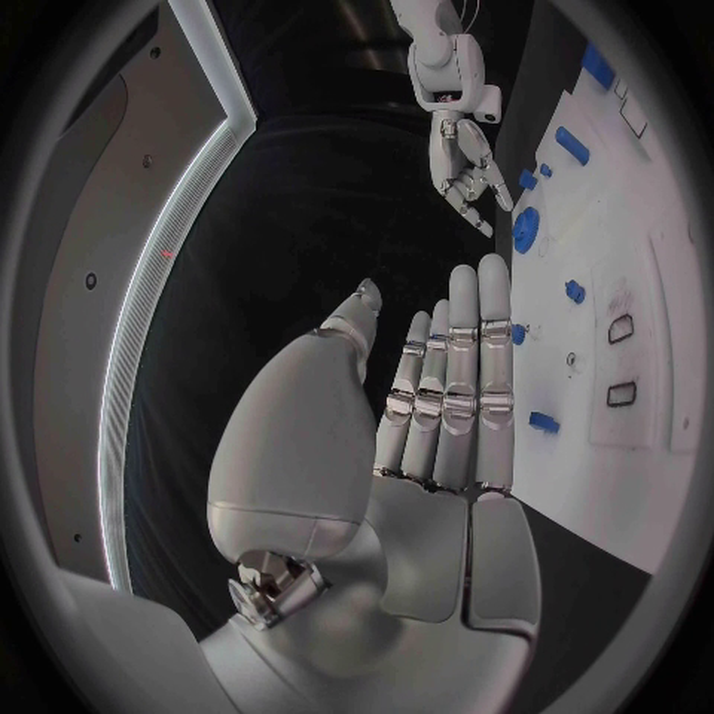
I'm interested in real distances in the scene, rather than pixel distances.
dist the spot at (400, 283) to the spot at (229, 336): 64.5 centimetres.
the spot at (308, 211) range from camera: 71.7 centimetres.
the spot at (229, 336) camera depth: 67.7 centimetres.
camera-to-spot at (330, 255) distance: 67.2 centimetres.
